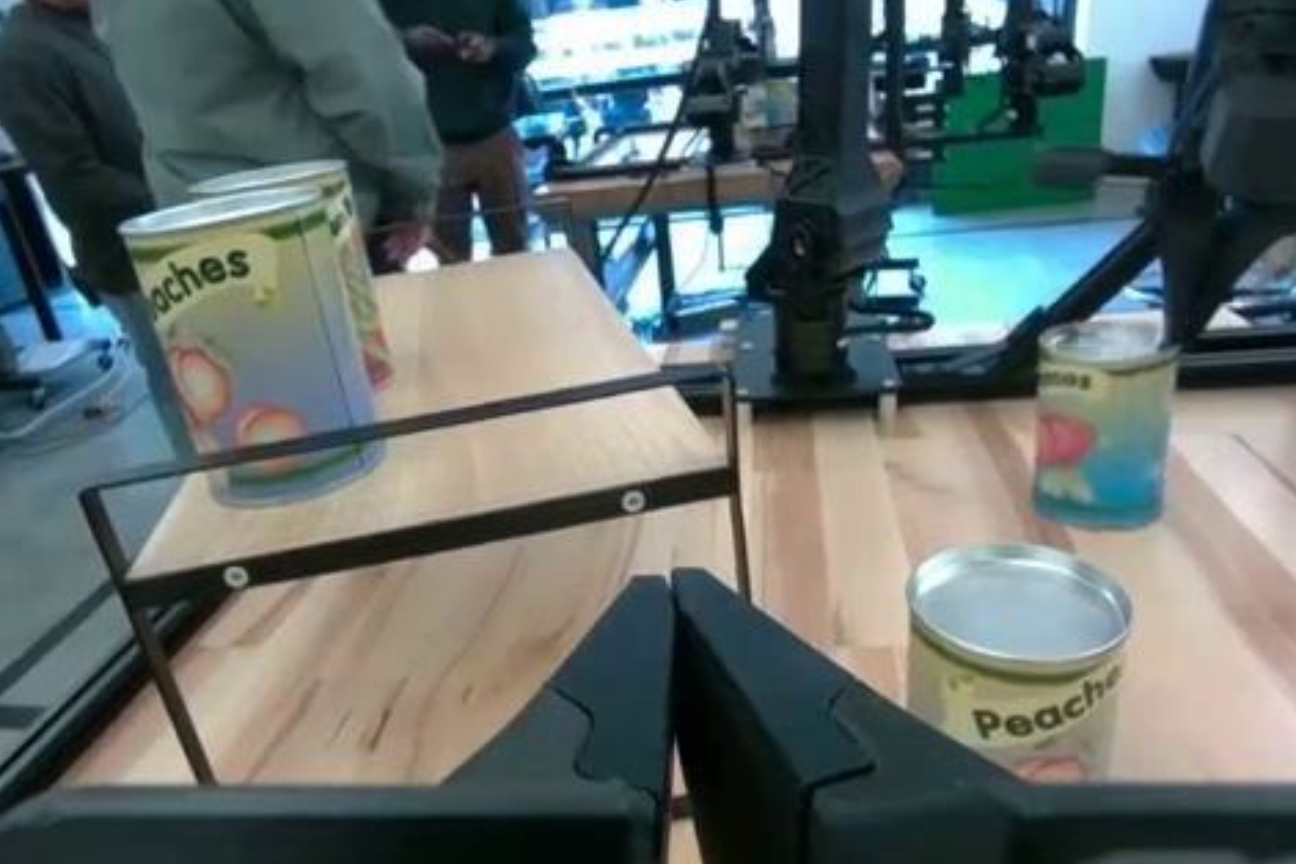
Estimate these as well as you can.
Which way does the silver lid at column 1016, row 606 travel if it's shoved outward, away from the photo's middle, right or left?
right

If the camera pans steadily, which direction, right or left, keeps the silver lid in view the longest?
right

